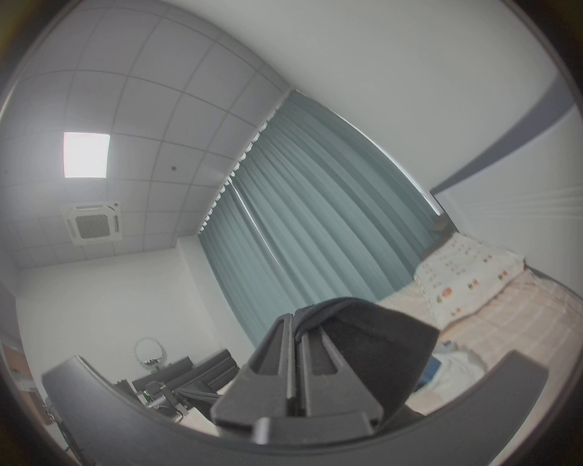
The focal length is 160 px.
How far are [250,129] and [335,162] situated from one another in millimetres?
1334

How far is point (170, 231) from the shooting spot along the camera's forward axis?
2594 mm

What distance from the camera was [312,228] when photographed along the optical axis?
67.19 inches

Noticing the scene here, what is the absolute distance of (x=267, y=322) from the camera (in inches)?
87.69

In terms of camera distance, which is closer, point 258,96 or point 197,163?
point 258,96

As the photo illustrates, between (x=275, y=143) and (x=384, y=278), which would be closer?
(x=384, y=278)

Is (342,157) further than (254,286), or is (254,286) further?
(254,286)

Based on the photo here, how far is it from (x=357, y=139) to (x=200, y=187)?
2312 mm

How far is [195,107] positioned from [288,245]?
1931 millimetres

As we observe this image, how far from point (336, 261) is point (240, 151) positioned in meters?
2.052

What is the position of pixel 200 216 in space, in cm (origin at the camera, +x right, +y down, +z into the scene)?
(-177.8, -32.7, 280.9)

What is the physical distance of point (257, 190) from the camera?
2103mm

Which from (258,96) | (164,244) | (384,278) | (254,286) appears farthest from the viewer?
(164,244)

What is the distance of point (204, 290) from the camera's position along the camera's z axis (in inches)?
103.34

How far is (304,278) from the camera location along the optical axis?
1813mm

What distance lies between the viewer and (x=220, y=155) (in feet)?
6.611

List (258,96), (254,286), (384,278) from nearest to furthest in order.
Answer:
(384,278) < (258,96) < (254,286)

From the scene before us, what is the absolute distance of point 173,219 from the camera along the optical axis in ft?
7.931

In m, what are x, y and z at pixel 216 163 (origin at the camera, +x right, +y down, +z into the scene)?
(-1.109, -1.038, 2.080)

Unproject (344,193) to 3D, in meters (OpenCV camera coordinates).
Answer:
(0.525, -0.395, 1.483)

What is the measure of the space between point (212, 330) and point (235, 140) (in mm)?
3155

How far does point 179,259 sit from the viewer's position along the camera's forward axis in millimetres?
2842

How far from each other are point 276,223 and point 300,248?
1.469 feet
